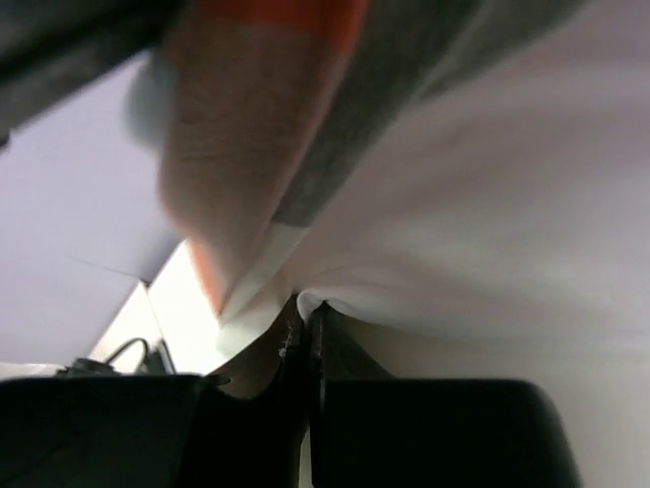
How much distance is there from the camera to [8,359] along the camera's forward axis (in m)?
0.69

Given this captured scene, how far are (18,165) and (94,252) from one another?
172mm

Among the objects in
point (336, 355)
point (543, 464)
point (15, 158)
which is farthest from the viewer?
point (15, 158)

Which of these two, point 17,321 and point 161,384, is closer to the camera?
point 161,384

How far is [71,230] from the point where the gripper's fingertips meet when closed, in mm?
646

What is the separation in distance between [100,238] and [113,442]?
739 millimetres

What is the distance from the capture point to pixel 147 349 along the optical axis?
61.2 cm

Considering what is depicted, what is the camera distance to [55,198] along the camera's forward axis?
616mm

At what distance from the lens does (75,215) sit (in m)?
0.64

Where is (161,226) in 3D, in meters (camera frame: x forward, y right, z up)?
(0.711, -0.293, 0.037)

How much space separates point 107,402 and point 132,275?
770 millimetres

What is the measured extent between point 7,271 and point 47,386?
768mm

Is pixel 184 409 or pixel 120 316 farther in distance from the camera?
pixel 120 316

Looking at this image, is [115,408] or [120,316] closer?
[115,408]

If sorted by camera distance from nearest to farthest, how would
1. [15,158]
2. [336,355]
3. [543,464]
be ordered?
[543,464] → [336,355] → [15,158]

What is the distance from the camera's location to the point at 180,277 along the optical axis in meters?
0.65

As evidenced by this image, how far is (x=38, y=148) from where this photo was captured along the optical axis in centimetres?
57.9

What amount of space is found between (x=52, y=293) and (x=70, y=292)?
2.6 cm

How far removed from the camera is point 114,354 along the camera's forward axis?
2.140ft

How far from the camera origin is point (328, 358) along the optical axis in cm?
8.4

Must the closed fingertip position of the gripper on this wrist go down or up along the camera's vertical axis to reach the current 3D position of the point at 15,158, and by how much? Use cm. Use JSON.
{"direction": "up", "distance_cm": 14.7}

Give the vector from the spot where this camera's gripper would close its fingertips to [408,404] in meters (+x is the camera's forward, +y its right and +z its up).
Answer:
(-0.117, 0.012, 0.006)

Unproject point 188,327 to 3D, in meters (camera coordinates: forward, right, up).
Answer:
(0.562, -0.195, -0.114)

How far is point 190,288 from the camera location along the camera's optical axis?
607 millimetres

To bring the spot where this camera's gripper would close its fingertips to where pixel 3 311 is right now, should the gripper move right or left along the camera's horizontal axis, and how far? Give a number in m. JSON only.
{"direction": "left", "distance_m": 0.526}

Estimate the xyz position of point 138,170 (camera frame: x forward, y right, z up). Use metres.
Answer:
(0.654, -0.309, 0.125)

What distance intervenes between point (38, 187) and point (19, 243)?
0.10 meters
